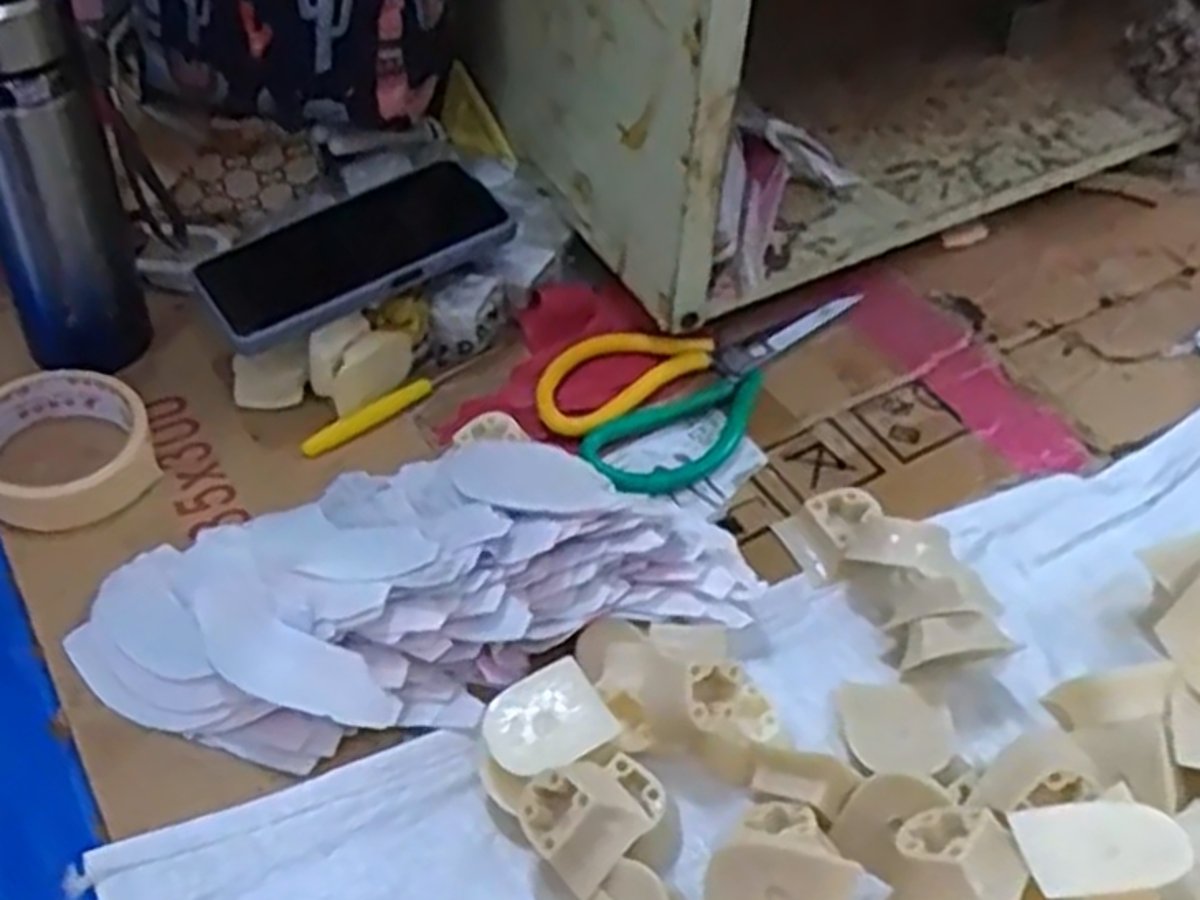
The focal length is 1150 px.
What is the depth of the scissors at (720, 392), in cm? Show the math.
Edges: (554, 360), (849, 311)
True size across the view ≈ 16.0 cm
Size in pixels = √((849 - 554)² + (360 - 311)²) = 299 px
Depth = focal length × true size / size in pixels = 1150 × 16.0 / 299 = 61.5 cm
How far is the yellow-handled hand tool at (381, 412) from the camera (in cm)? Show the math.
Edges: (301, 453), (444, 377)
True size across the view ≈ 8.8 cm
Size in pixels = √((444 - 301)² + (453 - 377)²) = 162 px
Depth = focal length × true size / size in pixels = 1150 × 8.8 / 162 = 62.5 cm
